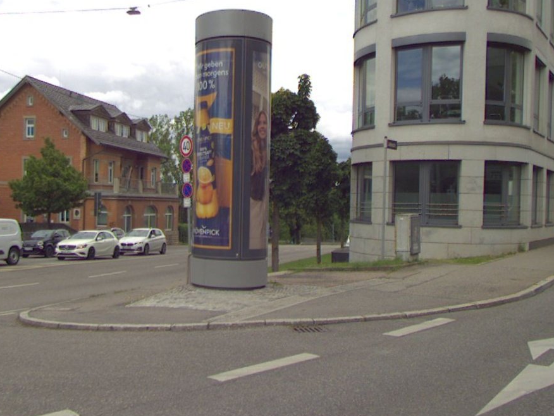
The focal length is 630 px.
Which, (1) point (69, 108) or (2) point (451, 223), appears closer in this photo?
(2) point (451, 223)

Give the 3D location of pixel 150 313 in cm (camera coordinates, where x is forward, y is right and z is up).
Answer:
(976, -200, -160)

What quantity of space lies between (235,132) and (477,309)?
187 inches

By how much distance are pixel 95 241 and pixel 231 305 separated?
21190mm

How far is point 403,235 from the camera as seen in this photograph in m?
15.7

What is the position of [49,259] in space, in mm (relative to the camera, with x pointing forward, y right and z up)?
(27311, -10297, -2234)

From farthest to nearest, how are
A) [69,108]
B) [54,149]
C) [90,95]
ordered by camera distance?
[90,95]
[69,108]
[54,149]

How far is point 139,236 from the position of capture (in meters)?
35.6

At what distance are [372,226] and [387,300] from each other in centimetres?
1150

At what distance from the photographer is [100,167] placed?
49.0 m

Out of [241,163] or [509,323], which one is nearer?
[509,323]

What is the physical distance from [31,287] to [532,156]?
633 inches

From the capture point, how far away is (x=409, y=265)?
1485cm

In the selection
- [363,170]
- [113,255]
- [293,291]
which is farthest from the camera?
[113,255]

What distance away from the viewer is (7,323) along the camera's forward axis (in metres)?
10.4

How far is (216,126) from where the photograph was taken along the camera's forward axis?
1109cm

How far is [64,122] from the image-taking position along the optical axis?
48.7 m

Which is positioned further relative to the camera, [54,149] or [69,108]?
[69,108]

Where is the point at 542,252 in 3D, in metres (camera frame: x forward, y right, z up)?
(19.68, 7.73, -1.25)

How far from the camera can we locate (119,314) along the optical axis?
32.5 feet

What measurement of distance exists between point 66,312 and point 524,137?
15735mm

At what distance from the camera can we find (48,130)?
161 ft

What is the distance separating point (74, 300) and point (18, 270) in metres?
8.67
